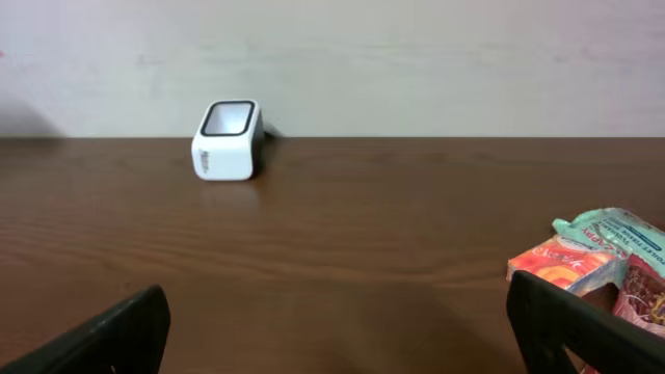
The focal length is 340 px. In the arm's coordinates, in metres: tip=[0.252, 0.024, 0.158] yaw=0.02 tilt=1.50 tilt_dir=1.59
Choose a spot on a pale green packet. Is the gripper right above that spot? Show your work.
Pale green packet: at (608, 229)
Where the gripper would land: below the image
Error right in the image ~ 0.263 m
Error up in the image ~ 0.199 m
Image right, in the arm's axes = (cos(yaw), sin(yaw)) = (cos(0.02), sin(0.02)) = (1.000, 0.020)
Image up, in the arm's axes = (-sin(yaw), cos(yaw)) = (-0.020, 1.000)
Move = error right * image right + error up * image up = 0.263 * (1.000, 0.020) + 0.199 * (-0.020, 1.000) = (0.259, 0.204) m
Goal = tip + move = (0.252, 0.024) + (0.259, 0.204) = (0.511, 0.228) m
Length of the move = sqrt(0.259**2 + 0.204**2) = 0.330 m
Lined up (within 0.02 m)? 0.330 >= 0.02, so no
